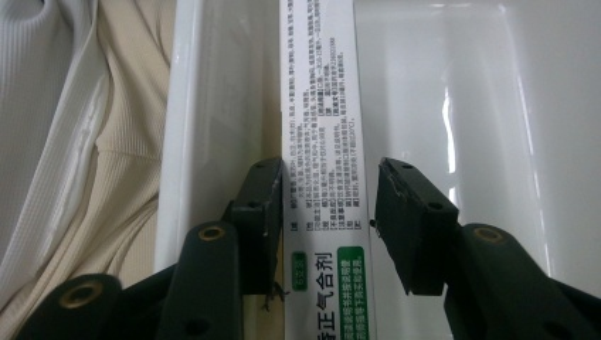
Q1. Is it more than 4.3 centimetres from the camera to the white box near (x=322, y=106)? (yes/no)
A1. yes

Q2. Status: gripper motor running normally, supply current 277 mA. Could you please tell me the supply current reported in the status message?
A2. The reported supply current is 277 mA.

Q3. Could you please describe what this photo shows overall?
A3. A dark two-fingered gripper is positioned around a slim white carton with Chinese text and green labels. Beneath it is a glossy white tray or bin. Folded ribbed fabric in white and beige lies along the left side.

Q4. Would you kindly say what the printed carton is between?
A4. The two dark gripper fingers.

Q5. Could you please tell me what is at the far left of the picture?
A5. Ribbed white and beige fabric.

Q6. Is the point at (x=152, y=33) less than 54 centimetres out from the lens? (yes/no)
A6. yes

